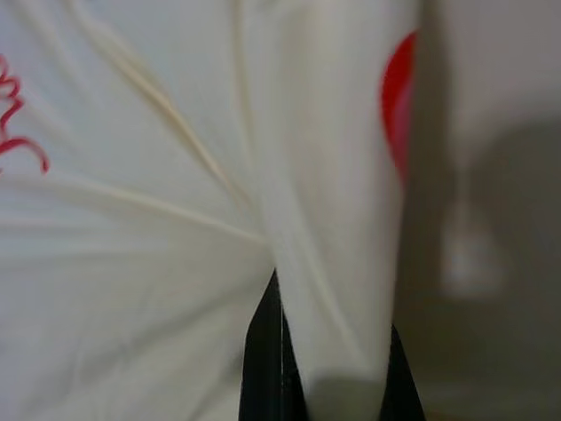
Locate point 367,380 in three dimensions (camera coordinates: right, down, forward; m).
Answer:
(0.016, 0.030, 0.065)

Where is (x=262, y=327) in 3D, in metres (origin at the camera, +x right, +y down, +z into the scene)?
(-0.003, 0.023, 0.071)

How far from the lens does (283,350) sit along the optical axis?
6.7 centimetres

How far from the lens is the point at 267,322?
71mm

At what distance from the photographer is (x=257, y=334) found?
7.0 centimetres

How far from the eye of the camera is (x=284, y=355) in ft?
0.219

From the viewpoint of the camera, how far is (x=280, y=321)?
0.071 m

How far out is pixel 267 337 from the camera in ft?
0.225

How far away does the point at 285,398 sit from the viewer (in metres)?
0.062

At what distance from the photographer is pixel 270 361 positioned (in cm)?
6.5

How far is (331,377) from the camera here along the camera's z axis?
6.6cm
